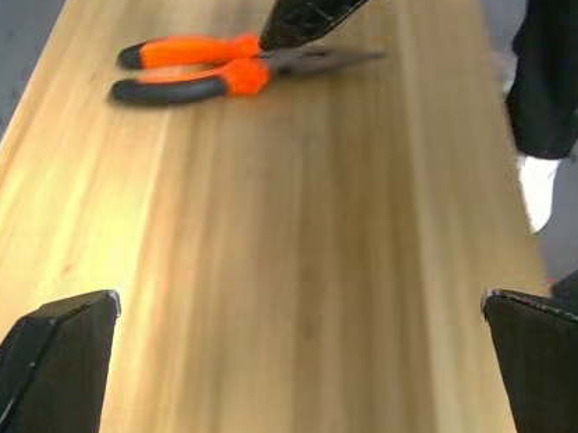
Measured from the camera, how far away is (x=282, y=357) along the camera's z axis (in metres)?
0.229

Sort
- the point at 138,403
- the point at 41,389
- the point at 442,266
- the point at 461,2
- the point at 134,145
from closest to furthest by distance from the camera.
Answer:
1. the point at 41,389
2. the point at 138,403
3. the point at 442,266
4. the point at 134,145
5. the point at 461,2

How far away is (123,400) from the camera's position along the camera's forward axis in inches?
8.60

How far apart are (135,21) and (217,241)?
0.628 feet

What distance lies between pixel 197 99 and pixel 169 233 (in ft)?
0.305

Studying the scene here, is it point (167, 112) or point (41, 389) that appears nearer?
point (41, 389)

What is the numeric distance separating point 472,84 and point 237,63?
0.139 metres

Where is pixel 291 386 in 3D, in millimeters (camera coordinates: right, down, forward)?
(1, 70, 222)

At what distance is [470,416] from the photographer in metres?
0.212

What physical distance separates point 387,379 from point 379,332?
2.1 cm

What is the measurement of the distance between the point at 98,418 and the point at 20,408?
0.028 metres

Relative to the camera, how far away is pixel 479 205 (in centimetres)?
27.7

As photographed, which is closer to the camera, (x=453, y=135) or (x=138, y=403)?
(x=138, y=403)

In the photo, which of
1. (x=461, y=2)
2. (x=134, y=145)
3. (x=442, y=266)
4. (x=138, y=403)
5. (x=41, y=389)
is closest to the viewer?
(x=41, y=389)

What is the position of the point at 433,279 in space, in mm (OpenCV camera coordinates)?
(65, 29, 251)

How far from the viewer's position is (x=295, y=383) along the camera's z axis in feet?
0.728

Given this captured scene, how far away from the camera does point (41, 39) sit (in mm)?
358

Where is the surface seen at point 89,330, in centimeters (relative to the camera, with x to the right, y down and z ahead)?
(-3.3, 1.9, 8.7)

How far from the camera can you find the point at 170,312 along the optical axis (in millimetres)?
242

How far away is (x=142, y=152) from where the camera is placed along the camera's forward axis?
300 millimetres

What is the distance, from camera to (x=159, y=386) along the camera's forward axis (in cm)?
22.2

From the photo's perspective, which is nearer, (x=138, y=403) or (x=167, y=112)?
(x=138, y=403)

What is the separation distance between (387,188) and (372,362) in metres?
0.096
